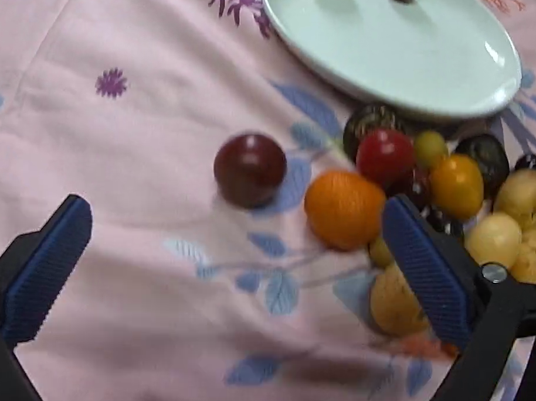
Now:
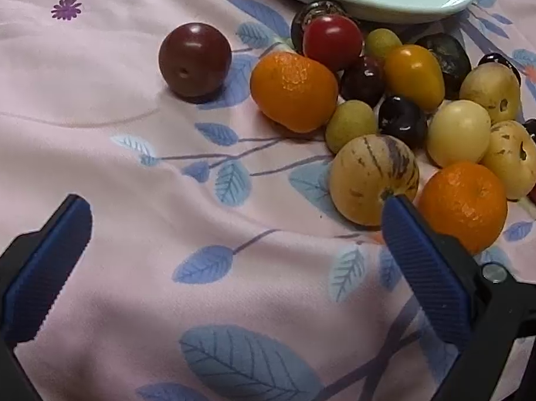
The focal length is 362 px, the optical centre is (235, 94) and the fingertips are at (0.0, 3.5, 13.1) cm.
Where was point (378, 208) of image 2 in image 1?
[412, 325]
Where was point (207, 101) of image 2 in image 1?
[259, 207]
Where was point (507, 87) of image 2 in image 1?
out of view
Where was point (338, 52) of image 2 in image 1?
[391, 170]
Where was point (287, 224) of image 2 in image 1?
[330, 336]
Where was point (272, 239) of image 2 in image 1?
[317, 353]
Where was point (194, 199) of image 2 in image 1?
[246, 313]
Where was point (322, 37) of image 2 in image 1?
[377, 156]
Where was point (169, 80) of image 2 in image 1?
[223, 190]
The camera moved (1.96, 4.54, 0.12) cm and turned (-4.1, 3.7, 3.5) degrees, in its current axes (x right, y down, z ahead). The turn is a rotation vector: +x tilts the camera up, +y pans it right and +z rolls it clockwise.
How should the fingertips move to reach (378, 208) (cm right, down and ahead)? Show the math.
Match in image 1: (412, 325)
Lens distortion: too large to triangulate
Depth by eye ≈ 13.8 cm
Right of the camera ≈ 6.0 cm
Down from the camera ≈ 4.8 cm
Offset = (right, down, depth) - fingertips = (6.0, 4.8, 13.8) - (0.0, 3.5, 13.1) = (6.0, 1.3, 0.7) cm
Between the fingers? no
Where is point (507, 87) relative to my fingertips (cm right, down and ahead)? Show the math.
Match in image 1: out of view, so can't triangulate
Depth by eye ≈ 17.5 cm
Right of the camera ≈ 16.7 cm
Down from the camera ≈ -0.4 cm
Offset = (right, down, depth) - fingertips = (16.7, -0.4, 17.5) - (0.0, 3.5, 13.1) = (16.7, -3.9, 4.4) cm
Between the fingers? no
